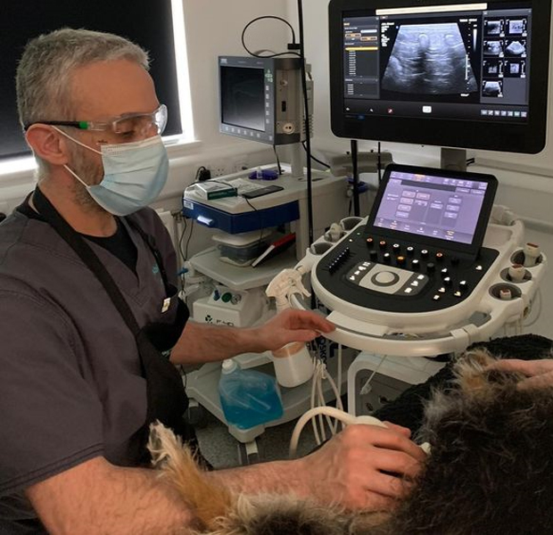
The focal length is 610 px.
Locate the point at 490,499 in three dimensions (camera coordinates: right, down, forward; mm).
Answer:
(247, 268, 705)

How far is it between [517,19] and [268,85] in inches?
36.8

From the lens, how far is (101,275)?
45.6 inches

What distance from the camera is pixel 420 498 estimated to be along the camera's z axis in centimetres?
74

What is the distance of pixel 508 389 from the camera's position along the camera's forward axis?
0.82 meters

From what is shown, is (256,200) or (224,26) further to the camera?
(224,26)

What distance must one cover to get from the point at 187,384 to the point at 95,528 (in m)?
1.48

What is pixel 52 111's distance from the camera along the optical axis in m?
1.19

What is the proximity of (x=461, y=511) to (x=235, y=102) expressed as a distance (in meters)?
1.93

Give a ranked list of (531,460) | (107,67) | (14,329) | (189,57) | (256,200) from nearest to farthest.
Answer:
(531,460)
(14,329)
(107,67)
(256,200)
(189,57)

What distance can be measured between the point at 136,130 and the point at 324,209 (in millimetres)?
1056

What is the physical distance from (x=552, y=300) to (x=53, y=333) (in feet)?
5.08

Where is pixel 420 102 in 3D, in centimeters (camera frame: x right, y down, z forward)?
(36, -41, 153)

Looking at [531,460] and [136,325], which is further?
[136,325]

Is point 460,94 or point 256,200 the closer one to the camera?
point 460,94

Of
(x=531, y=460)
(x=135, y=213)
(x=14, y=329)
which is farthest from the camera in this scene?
(x=135, y=213)

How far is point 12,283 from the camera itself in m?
1.01

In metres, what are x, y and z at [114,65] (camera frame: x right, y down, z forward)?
(-0.31, -0.39, 1.18)

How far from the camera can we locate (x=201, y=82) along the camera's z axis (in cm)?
264

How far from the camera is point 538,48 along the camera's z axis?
1.31 m

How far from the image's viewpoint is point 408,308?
131 cm

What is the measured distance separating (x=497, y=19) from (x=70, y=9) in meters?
1.65

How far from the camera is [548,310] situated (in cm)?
195
